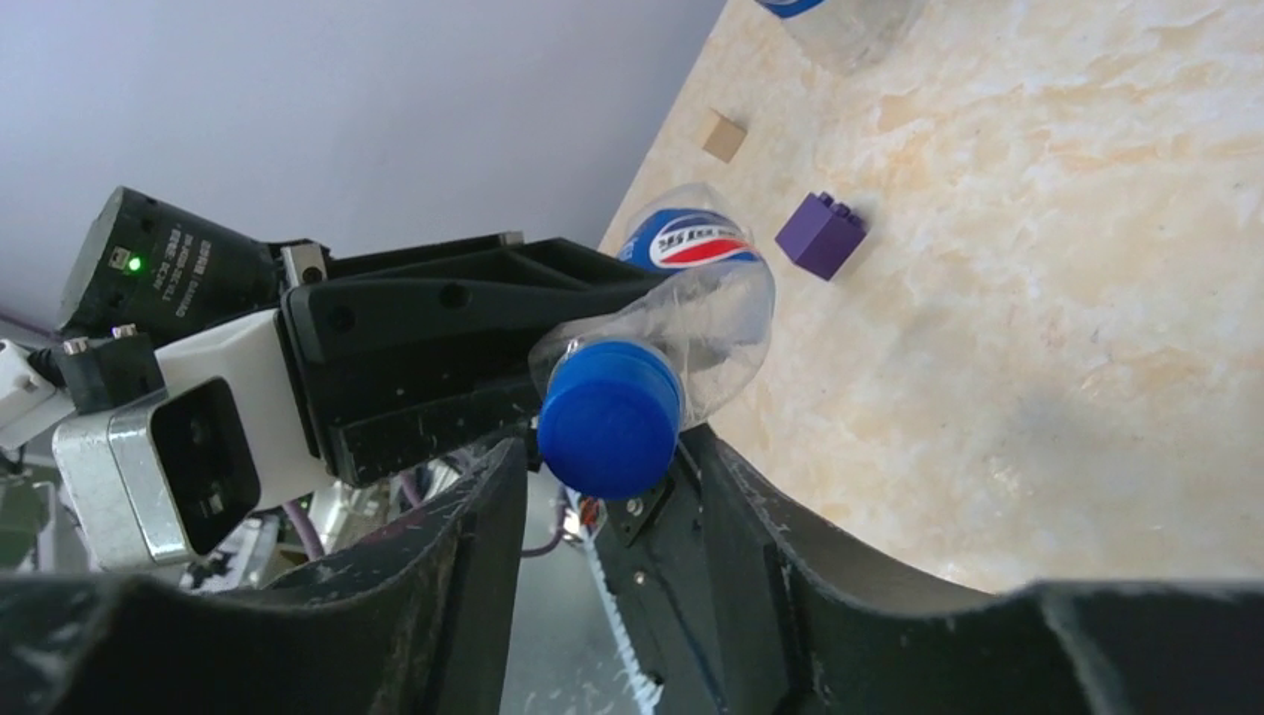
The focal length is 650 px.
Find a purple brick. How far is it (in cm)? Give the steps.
Position in the image: (823, 234)
Edge pixels: (798, 264), (844, 206)
Apparent size = sqrt((844 - 798)^2 + (264 - 206)^2) = 74 px
Actual size: about 4.4 cm
Distance from the camera = focal length * actual size / apparent size = 650 * 4.4 / 74 = 38.6 cm
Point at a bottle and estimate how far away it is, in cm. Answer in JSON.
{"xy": [638, 371], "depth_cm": 13.2}
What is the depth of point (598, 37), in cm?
68.4
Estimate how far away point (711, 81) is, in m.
0.63
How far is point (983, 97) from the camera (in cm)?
35.3
